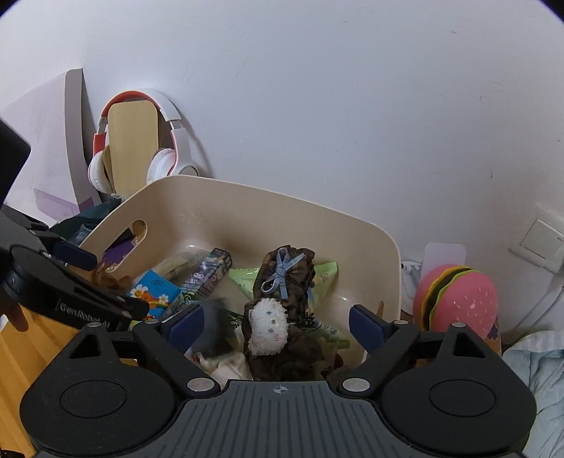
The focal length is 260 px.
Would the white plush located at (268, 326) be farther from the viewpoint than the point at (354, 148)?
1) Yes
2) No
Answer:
2)
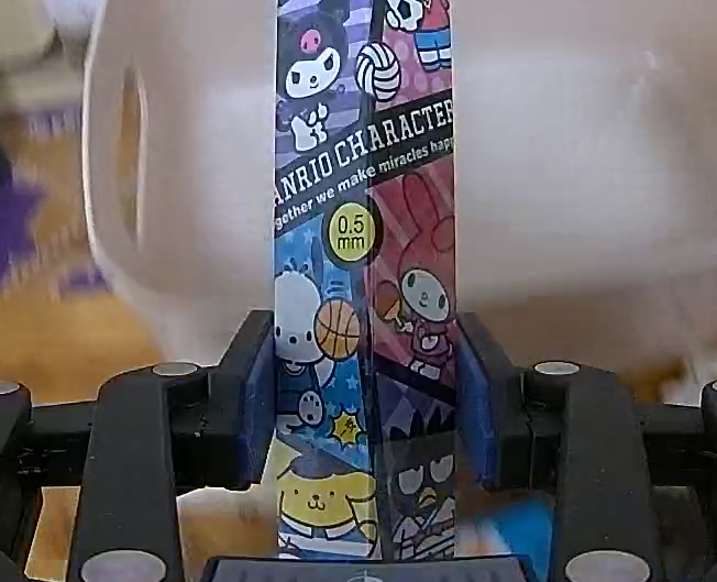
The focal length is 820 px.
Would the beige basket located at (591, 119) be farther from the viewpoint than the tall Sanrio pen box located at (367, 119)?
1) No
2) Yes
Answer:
2)
